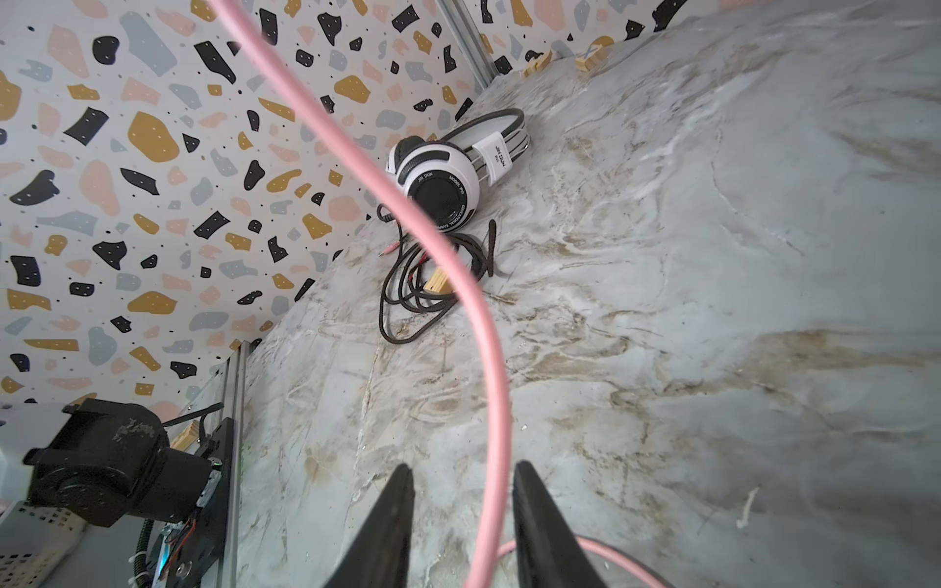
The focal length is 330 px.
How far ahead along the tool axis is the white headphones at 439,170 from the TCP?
303 millimetres.
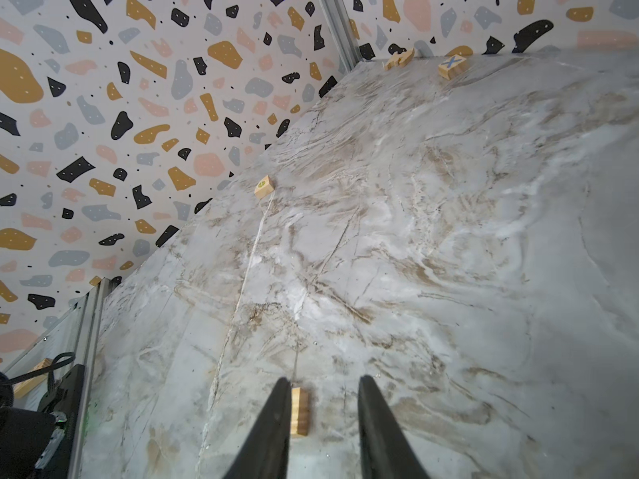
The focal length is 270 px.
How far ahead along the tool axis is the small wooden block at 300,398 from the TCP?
74 millimetres.
